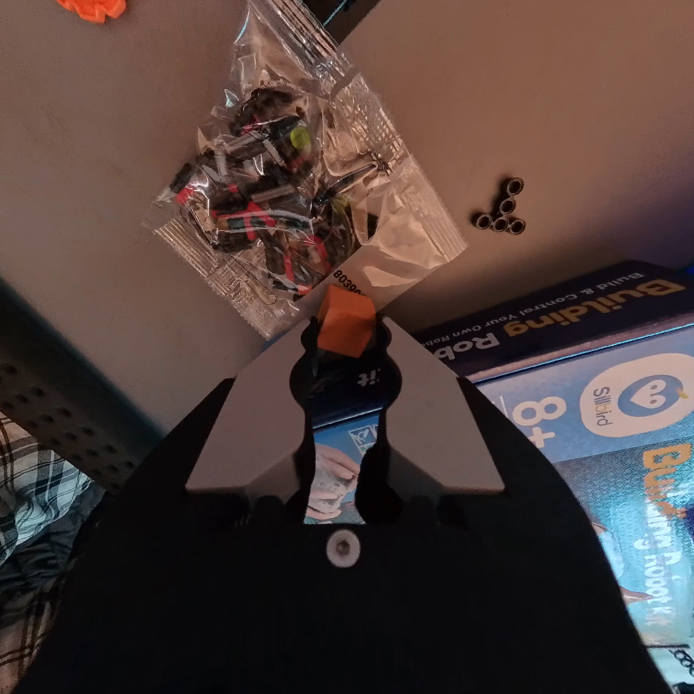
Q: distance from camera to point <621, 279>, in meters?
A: 0.136m
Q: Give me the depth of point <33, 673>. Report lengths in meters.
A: 0.040m
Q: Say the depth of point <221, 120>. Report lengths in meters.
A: 0.133m
